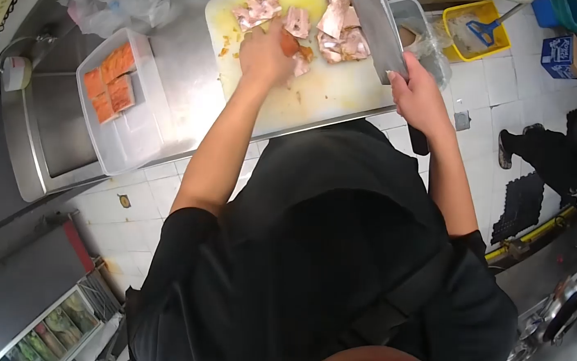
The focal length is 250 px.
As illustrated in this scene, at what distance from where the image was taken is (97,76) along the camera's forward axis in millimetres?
486

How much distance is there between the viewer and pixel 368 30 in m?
0.334

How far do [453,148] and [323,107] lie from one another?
0.279 metres

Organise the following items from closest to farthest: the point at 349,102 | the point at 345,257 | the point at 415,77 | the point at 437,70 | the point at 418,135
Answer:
the point at 345,257 < the point at 415,77 < the point at 418,135 < the point at 349,102 < the point at 437,70

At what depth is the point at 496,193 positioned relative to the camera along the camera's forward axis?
1.306m

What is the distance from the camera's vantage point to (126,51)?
470mm

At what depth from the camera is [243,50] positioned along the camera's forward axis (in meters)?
0.403

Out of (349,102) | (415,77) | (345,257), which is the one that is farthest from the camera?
(349,102)

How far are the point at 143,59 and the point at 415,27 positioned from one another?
3.114 feet

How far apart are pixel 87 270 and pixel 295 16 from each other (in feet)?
9.109

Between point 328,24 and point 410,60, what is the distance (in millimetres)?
199

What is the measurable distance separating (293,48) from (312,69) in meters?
0.067

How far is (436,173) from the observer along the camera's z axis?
1.098 feet

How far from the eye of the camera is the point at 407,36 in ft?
2.499

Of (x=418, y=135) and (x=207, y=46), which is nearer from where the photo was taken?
(x=418, y=135)

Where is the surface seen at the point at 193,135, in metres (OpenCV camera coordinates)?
(-0.248, -0.114, 0.615)

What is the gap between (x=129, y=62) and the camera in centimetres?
48.5

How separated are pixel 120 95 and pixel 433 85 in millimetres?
693

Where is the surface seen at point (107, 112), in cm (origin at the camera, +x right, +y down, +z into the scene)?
(-49.6, -16.9, 53.9)

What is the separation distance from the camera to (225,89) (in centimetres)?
51.3

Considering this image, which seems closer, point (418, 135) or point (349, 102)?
point (418, 135)

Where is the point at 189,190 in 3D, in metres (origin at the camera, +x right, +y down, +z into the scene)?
(-0.147, 0.017, 0.357)

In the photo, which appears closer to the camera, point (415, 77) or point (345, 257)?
point (345, 257)
